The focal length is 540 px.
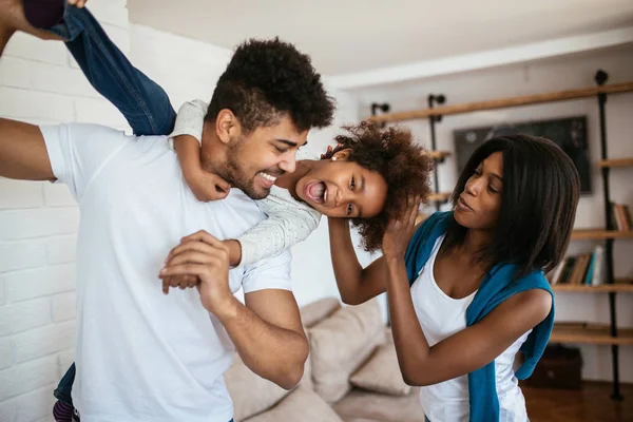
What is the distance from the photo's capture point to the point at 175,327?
1157 mm

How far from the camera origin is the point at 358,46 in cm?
381

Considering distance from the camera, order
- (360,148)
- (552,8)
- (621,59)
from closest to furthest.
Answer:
1. (360,148)
2. (552,8)
3. (621,59)

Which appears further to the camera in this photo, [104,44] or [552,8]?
[552,8]

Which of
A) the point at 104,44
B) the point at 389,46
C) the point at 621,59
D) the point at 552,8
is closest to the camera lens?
the point at 104,44

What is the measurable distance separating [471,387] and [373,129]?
2.59ft

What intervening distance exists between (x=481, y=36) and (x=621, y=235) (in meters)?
2.01

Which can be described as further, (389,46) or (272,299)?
(389,46)

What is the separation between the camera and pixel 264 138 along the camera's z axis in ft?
3.83

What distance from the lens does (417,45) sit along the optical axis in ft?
12.9

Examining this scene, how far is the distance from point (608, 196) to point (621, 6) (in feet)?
6.03

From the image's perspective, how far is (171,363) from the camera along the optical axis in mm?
1148

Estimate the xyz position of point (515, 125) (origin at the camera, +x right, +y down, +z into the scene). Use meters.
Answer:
(1.85, -0.80, 5.00)

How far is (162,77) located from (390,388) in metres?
2.45

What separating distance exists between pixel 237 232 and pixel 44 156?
431mm

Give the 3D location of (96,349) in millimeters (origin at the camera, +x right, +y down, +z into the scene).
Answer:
(-459, 289, 1121)

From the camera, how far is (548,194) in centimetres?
137

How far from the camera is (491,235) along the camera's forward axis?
1.54 metres

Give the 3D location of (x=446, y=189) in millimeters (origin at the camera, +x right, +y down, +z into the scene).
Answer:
(1313, -218, 5418)

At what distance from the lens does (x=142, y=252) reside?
1133 millimetres

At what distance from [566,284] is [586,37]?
2049 mm

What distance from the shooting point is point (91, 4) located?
2115 millimetres

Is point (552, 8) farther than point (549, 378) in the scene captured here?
No
